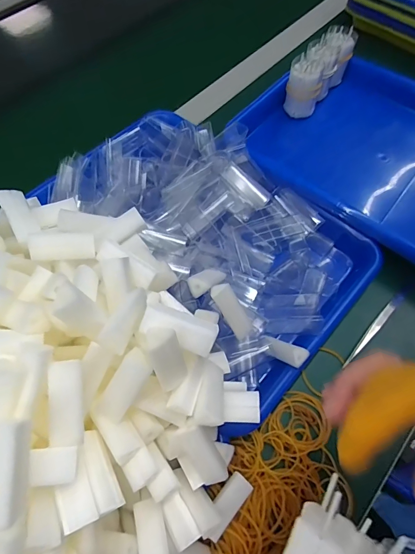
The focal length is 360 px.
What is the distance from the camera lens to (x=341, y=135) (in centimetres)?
53.6

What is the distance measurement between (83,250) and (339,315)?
0.24 meters

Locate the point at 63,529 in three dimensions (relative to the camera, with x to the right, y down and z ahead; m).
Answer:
(-0.074, 0.131, 0.188)

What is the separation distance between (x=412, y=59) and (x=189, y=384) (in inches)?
26.11

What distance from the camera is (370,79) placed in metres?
0.52

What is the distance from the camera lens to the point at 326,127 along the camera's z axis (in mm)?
536

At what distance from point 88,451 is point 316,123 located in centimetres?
50.8

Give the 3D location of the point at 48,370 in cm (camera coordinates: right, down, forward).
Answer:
(-8.7, 5.1, 19.8)

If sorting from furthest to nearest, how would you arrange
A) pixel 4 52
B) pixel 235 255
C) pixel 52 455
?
pixel 4 52, pixel 235 255, pixel 52 455

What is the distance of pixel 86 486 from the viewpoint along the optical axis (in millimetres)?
200

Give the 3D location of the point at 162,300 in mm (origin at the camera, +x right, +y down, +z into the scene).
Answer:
(-35, 18, 282)

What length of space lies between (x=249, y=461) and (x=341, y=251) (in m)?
0.23

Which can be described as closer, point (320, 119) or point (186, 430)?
point (186, 430)

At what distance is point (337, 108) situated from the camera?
20.88 inches

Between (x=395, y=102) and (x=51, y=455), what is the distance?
576 millimetres

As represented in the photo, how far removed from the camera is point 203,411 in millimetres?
239

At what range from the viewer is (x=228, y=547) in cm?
26.6

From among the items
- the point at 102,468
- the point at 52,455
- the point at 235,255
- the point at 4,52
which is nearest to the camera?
the point at 52,455

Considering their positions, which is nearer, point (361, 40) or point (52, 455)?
point (52, 455)

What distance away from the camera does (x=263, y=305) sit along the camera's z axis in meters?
0.36

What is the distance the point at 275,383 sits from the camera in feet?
1.03

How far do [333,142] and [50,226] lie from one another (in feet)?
1.42
